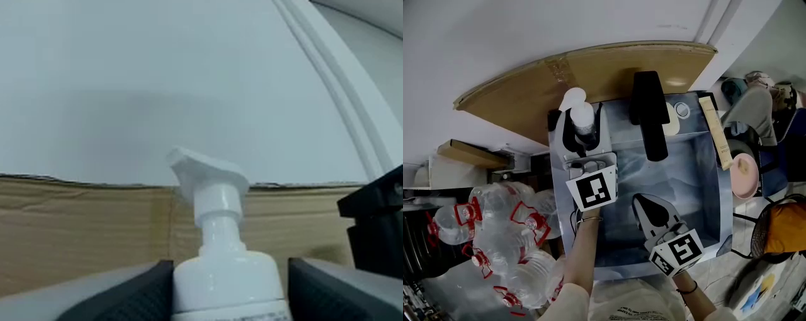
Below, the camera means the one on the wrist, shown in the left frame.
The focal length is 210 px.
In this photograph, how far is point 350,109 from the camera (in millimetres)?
309

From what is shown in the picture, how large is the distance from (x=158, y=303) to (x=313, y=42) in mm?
561

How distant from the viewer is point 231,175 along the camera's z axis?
0.332ft

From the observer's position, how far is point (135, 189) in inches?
7.28

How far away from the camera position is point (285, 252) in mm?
162

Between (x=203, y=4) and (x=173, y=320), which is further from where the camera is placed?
(x=203, y=4)

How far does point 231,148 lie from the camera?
0.840 feet

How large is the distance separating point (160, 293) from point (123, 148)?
0.640 feet

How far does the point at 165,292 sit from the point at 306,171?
0.754ft

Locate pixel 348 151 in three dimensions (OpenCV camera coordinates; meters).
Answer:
(0.222, -0.014, 0.274)

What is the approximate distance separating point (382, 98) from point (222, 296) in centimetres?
46.2

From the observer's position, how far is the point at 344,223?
178 mm

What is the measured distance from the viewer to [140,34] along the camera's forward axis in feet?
1.225

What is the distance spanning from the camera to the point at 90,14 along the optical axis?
0.408 m

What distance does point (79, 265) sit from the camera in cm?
14.9

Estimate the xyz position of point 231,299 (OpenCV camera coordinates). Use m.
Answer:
(0.009, 0.048, 0.066)

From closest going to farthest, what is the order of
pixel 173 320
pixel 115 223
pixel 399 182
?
pixel 173 320, pixel 399 182, pixel 115 223

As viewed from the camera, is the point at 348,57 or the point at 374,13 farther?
the point at 374,13

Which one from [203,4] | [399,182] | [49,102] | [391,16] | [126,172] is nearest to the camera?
[399,182]

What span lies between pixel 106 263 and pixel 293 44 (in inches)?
21.04

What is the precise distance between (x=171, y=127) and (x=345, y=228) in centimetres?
22.9

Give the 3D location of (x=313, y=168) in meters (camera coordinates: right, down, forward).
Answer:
(0.145, 0.010, 0.252)
